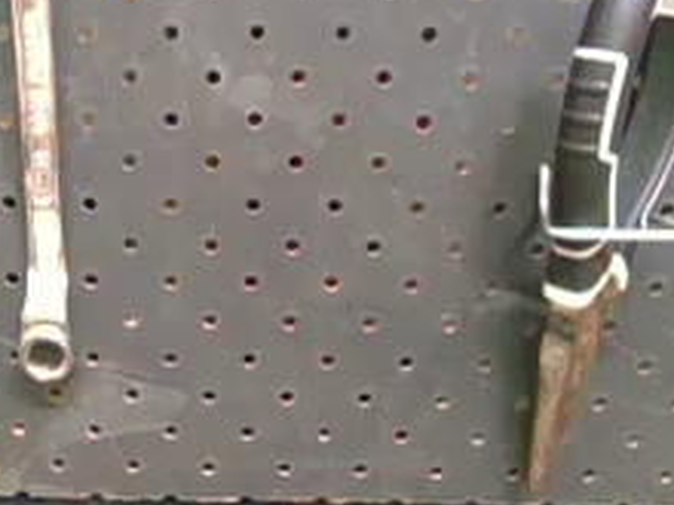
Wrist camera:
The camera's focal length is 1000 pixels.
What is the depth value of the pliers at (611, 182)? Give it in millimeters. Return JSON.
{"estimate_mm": 297}

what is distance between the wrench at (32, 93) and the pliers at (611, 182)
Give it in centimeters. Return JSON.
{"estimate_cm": 17.0}

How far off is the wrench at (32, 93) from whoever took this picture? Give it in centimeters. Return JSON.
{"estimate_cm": 29.6}

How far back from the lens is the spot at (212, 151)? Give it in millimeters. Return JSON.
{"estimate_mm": 316}

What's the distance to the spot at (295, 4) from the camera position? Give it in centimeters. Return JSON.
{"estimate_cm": 30.8}

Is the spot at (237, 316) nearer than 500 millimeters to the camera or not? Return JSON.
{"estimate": true}

